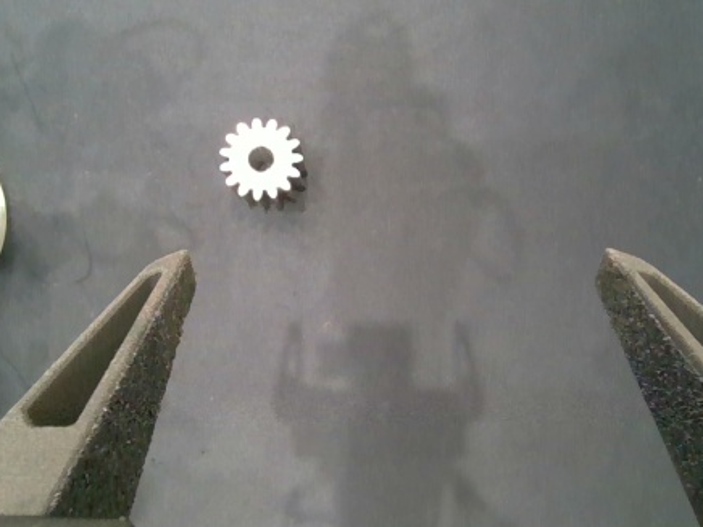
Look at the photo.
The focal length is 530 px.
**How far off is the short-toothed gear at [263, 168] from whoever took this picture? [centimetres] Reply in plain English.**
The depth of the short-toothed gear at [263, 168] is 33.1cm.

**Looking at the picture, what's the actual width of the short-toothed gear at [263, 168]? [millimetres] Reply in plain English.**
The estimated width of the short-toothed gear at [263, 168] is 46mm.

